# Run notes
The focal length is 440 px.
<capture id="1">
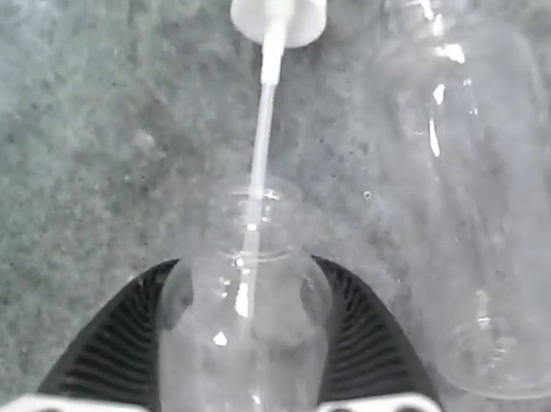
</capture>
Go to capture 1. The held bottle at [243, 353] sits 115mm from the camera.
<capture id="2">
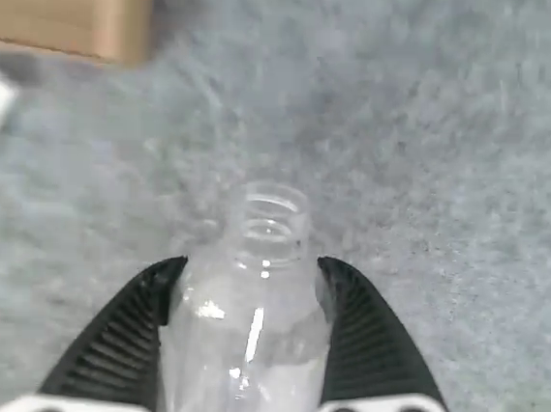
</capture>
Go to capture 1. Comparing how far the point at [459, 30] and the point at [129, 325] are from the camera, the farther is the point at [459, 30].
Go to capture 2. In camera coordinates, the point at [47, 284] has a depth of 203mm.
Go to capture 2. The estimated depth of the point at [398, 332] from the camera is 98mm.
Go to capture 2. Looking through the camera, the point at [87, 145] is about 188mm away.
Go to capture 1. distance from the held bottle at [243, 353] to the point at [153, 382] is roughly 31mm
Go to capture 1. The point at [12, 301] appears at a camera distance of 140mm.
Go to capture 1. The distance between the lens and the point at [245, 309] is 116mm.
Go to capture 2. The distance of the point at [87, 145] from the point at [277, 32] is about 95mm.
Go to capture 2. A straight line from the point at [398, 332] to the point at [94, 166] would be 149mm long.
